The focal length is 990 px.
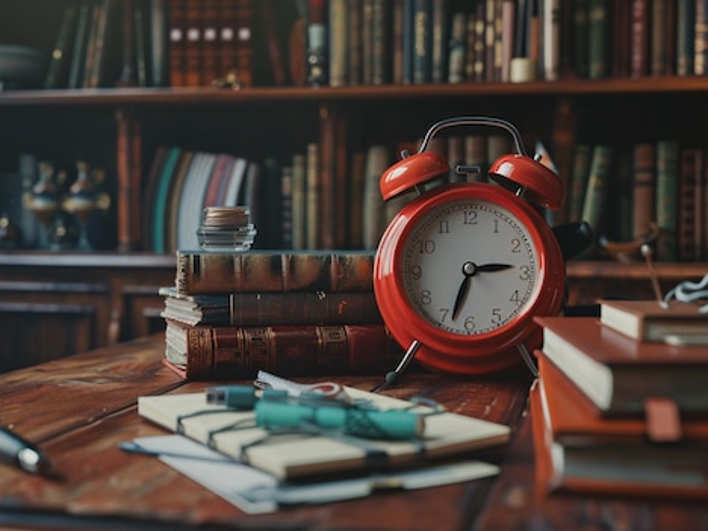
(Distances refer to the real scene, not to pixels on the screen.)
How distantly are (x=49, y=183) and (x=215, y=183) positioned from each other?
48 cm

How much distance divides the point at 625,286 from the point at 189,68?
128 cm

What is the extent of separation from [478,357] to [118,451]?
51 centimetres

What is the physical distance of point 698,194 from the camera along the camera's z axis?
248cm

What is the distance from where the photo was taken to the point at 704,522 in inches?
25.1

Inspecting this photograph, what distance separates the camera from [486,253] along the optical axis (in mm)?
1206

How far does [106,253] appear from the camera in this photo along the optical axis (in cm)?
265

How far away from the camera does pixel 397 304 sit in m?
1.18

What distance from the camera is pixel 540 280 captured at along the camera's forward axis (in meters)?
1.19

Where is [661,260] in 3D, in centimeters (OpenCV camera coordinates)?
(77, -1, 250)

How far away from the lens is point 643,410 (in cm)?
70

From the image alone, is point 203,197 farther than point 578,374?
Yes

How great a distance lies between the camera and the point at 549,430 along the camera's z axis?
0.79 meters

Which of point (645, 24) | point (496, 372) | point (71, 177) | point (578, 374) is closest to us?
point (578, 374)

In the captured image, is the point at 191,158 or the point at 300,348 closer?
the point at 300,348

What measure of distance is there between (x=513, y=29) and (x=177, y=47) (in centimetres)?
90

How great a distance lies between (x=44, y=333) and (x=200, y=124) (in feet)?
2.54

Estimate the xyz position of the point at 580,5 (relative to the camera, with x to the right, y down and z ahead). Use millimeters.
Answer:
(567, -653, 2495)

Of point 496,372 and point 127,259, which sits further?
point 127,259

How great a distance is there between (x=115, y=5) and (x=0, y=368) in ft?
3.58

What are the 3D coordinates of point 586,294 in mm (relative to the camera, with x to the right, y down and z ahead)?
(568, 70, 2437)

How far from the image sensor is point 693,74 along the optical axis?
2429mm

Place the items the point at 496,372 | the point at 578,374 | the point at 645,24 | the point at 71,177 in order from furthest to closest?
the point at 71,177, the point at 645,24, the point at 496,372, the point at 578,374
